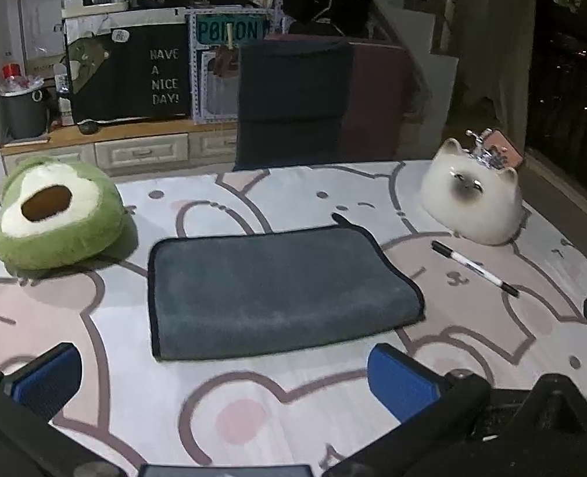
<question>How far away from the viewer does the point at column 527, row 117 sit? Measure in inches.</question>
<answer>About 114.0 inches.</answer>
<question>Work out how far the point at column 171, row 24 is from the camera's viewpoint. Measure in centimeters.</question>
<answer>About 188.3 centimeters.</answer>
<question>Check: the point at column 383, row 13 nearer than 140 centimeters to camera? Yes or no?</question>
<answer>No.</answer>
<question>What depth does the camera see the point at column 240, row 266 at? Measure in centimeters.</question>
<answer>About 52.9 centimeters.</answer>
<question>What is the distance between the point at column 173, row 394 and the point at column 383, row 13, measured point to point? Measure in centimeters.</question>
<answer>About 227.6 centimeters.</answer>
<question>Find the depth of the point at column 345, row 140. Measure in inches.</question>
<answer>About 88.5 inches.</answer>
